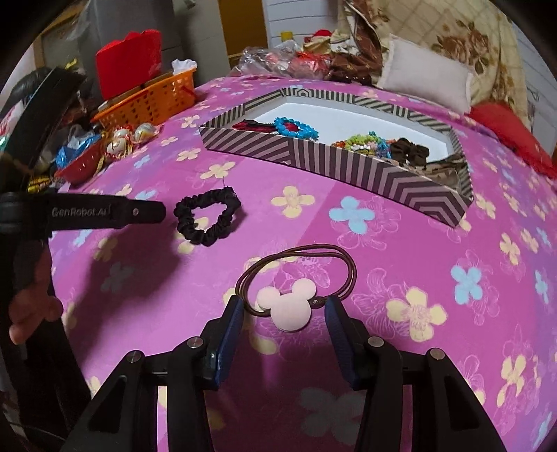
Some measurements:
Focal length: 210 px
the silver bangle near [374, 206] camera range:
Not in the image
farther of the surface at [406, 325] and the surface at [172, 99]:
The surface at [172, 99]
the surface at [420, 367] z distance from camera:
0.061 m
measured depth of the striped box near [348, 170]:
0.186 m
